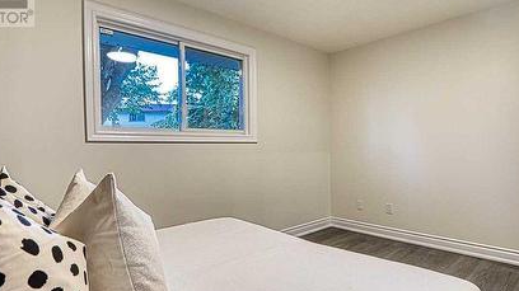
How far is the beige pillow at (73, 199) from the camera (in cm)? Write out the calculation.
Edges: (90, 181), (50, 226)
Actual size ~ 22.3 cm
Apparent size = sqrt((90 - 50)**2 + (226 - 181)**2) = 60 px
Focal length ~ 300 px
Distance from the camera = focal length * actual size / apparent size = 300 * 22.3 / 60 = 111.5 cm
